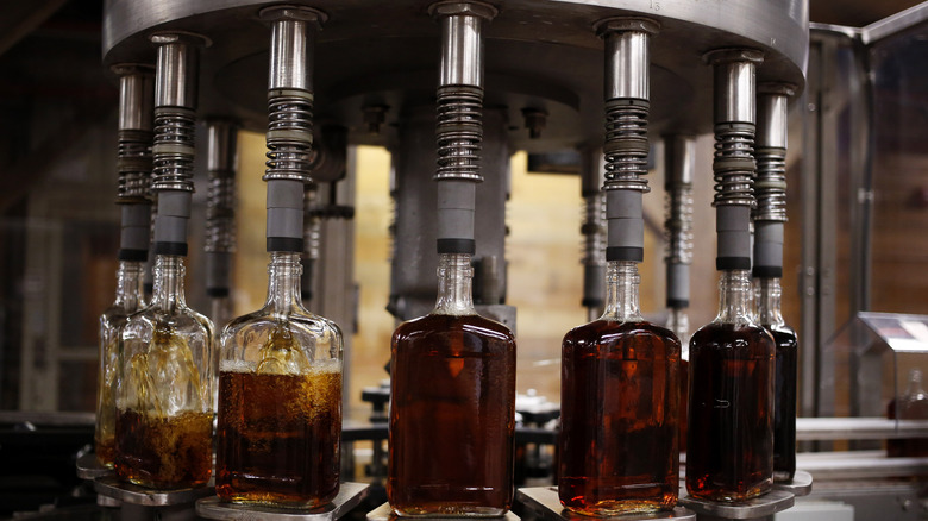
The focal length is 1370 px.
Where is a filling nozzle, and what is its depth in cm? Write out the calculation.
Location: (289, 121)
Endpoints: (284, 250), (294, 7)
Size in pixels = sqrt((294 - 284)^2 + (250 - 7)^2) = 243 px
True size ≈ 20.6 cm
Distance from the camera = focal length * true size / size in pixels = 1370 * 20.6 / 243 = 116.1 cm
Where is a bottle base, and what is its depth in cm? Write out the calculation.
Location: (273, 500)
Endpoints: (217, 495), (328, 503)
Size in pixels = sqrt((328 - 217)^2 + (503 - 495)^2) = 111 px
True size ≈ 9.2 cm
Distance from the camera = focal length * true size / size in pixels = 1370 * 9.2 / 111 = 113.5 cm
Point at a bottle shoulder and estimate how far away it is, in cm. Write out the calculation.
Location: (452, 328)
Endpoints: (396, 328), (512, 332)
Size in pixels = sqrt((512 - 396)^2 + (332 - 328)^2) = 116 px
True size ≈ 9.4 cm
Distance from the camera = focal length * true size / size in pixels = 1370 * 9.4 / 116 = 111.0 cm
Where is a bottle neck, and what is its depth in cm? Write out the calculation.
Location: (455, 284)
Endpoints: (455, 253), (455, 314)
Size in pixels = 314 - 253 = 61 px
True size ≈ 5.1 cm
Distance from the camera = focal length * true size / size in pixels = 1370 * 5.1 / 61 = 114.5 cm
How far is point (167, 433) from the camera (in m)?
1.206
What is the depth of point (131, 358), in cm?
123.4
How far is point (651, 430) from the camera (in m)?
1.131
